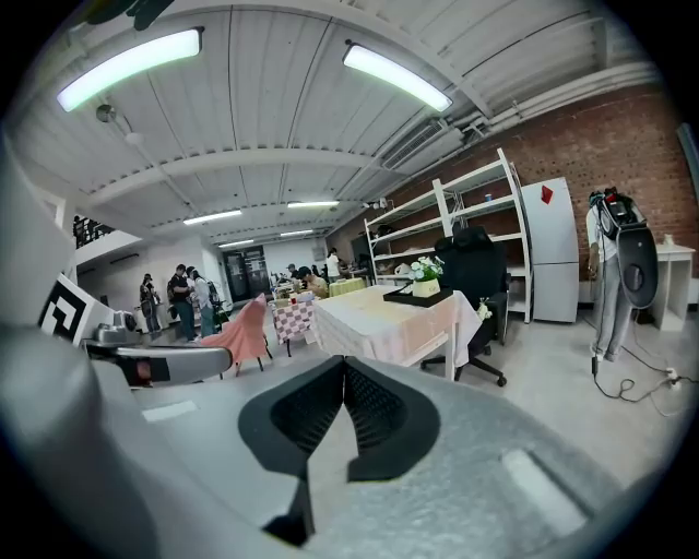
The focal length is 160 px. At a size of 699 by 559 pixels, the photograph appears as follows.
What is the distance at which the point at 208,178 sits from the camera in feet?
6.61

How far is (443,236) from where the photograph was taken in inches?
105.70

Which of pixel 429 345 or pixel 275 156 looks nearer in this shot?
pixel 429 345

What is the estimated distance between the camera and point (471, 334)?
2.335ft

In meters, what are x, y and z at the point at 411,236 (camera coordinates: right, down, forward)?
(1.405, -0.832, 3.360)

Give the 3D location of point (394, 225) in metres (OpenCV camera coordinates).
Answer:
(1.148, -1.163, 3.693)

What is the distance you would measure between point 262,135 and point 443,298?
2.61 m

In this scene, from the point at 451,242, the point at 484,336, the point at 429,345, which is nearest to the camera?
the point at 429,345

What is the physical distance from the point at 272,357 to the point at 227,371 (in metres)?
0.60

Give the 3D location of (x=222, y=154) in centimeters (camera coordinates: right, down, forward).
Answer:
(-164.4, -160.8, 159.3)

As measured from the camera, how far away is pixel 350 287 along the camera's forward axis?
2.64 metres

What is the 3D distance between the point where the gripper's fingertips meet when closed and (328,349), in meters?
1.11

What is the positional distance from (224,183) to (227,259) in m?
3.30

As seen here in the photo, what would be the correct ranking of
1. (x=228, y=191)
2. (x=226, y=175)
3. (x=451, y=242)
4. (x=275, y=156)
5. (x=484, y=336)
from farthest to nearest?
(x=228, y=191) → (x=226, y=175) → (x=275, y=156) → (x=451, y=242) → (x=484, y=336)

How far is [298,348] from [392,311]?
6.105ft

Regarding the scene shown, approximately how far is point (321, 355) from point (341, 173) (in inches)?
128.51

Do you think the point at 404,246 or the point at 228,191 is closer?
the point at 228,191

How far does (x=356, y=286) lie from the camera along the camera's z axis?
267.0 centimetres

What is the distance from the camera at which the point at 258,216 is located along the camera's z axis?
418.0 cm

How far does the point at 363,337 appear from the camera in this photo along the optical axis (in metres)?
0.54

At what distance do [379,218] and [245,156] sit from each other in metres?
2.59

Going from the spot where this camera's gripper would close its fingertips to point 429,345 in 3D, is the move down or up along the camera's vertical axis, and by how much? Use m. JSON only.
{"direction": "down", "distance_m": 0.291}

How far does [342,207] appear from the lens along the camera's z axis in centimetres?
490.2

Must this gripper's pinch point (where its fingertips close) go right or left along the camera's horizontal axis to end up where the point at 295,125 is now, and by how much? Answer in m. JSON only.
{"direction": "left", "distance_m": 0.619}

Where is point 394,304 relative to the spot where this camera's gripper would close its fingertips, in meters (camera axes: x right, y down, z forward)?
(0.255, 0.094, 0.702)

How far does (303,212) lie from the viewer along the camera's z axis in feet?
15.39

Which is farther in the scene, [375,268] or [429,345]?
[375,268]
